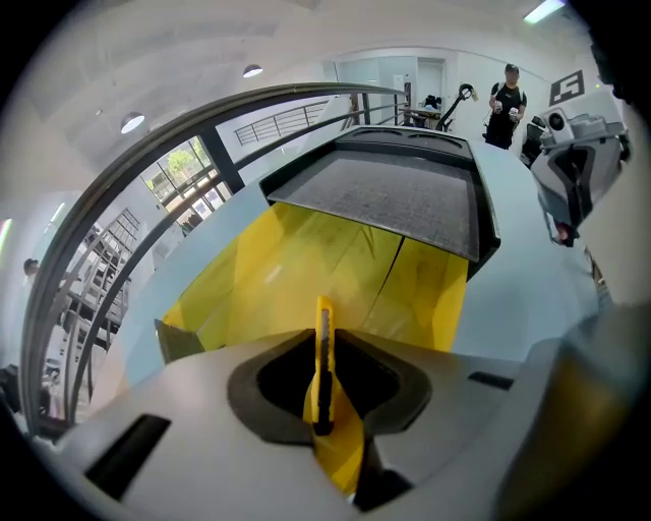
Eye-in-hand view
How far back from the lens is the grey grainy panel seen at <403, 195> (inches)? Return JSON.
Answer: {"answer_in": 4.4}
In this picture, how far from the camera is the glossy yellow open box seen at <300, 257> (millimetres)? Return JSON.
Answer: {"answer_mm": 168}
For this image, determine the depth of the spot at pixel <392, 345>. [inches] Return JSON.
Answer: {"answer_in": 2.8}
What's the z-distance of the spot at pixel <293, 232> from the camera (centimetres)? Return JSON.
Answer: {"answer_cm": 19.2}
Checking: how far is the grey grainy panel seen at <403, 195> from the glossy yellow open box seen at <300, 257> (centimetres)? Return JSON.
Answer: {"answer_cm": 11.8}
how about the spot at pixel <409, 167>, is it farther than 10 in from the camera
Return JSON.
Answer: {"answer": false}
